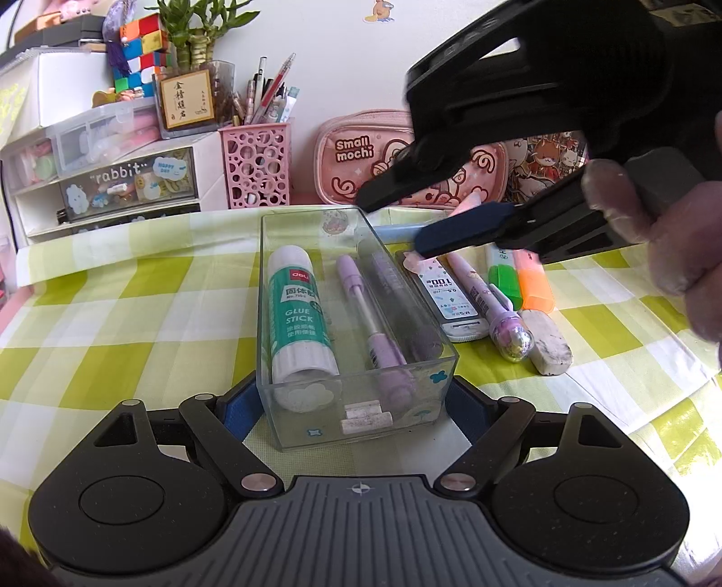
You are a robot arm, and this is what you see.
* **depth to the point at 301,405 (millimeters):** 113
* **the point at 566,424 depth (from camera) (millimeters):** 75
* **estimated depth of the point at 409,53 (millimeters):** 329
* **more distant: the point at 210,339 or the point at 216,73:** point at 216,73
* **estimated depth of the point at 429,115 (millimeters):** 92
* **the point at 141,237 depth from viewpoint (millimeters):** 230
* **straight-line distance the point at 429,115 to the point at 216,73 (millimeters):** 292
